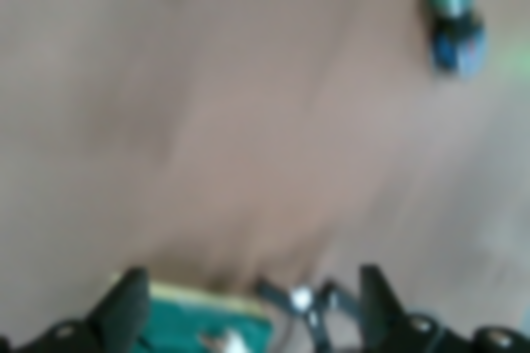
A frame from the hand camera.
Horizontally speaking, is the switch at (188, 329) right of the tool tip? No.
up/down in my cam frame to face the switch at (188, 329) down
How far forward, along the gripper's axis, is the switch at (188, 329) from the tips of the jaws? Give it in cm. 4.4
